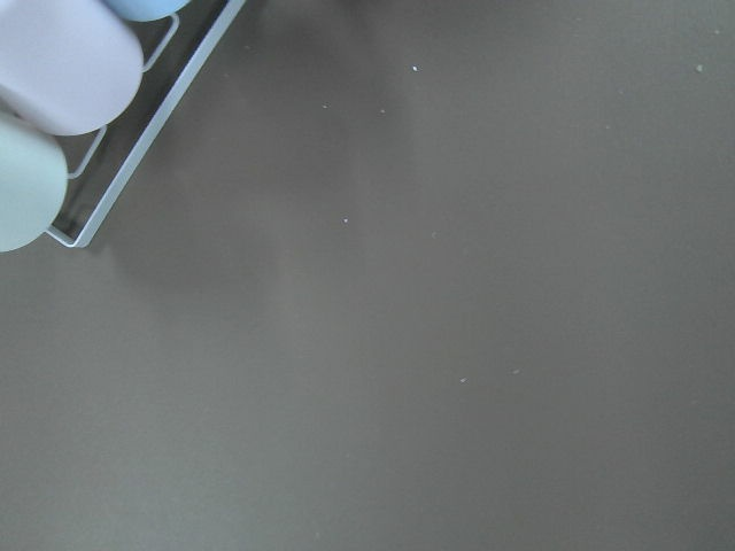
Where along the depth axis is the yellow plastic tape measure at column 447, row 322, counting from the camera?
No yellow plastic tape measure in view, so I can't say.
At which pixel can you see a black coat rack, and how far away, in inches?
The camera can't see the black coat rack from here.
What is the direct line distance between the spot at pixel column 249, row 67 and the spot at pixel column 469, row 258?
About 7.7 in
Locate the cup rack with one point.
column 130, row 163
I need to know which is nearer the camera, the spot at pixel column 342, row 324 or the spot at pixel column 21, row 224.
The spot at pixel column 21, row 224
